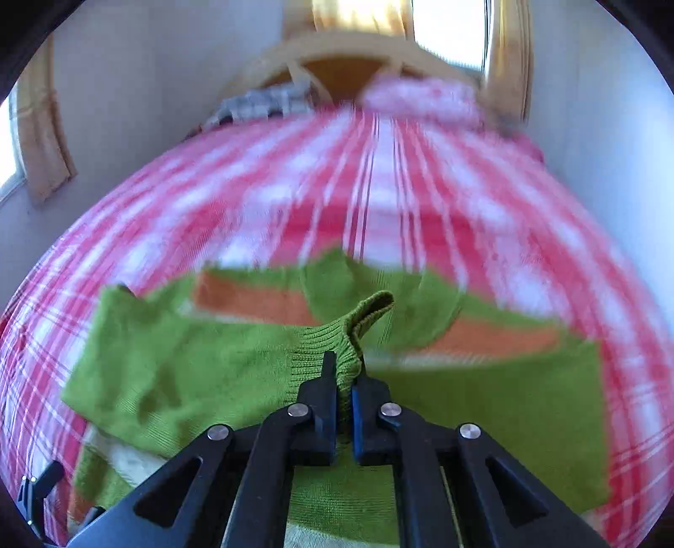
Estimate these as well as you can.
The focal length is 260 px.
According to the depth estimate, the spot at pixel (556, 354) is 14.9 cm from the camera.
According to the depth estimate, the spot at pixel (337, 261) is 23.0 cm from the camera.
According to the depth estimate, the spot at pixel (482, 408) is 13.0 cm from the camera.
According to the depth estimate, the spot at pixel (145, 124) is 114.6 cm from the camera.
